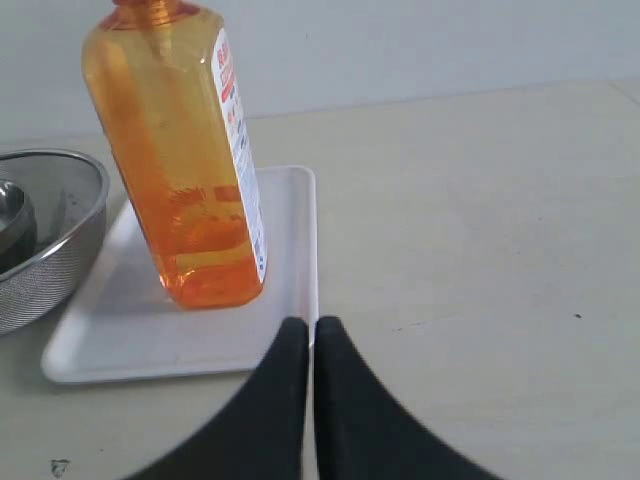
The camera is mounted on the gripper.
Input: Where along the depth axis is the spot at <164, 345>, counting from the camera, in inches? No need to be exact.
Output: 14 in
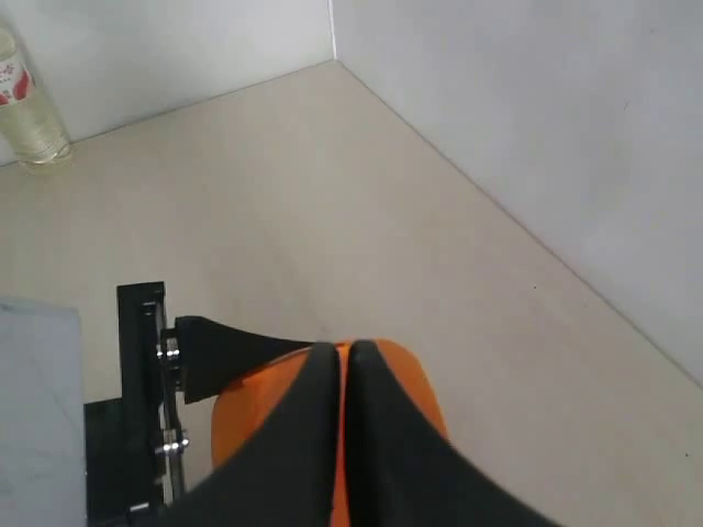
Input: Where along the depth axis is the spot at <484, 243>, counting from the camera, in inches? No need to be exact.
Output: 19 in
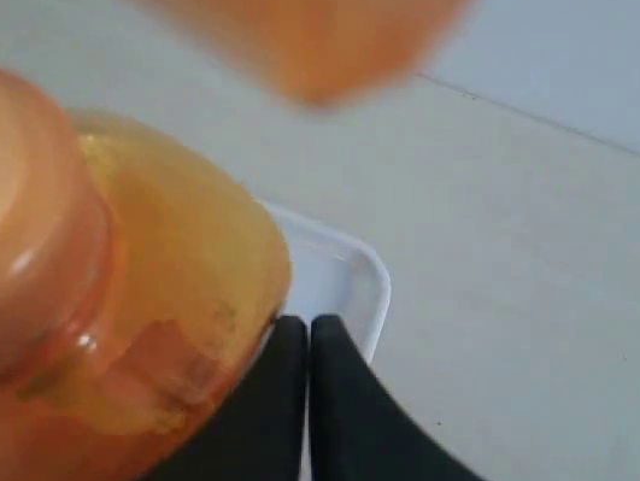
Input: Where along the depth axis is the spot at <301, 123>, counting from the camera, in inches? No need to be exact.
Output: 15 in
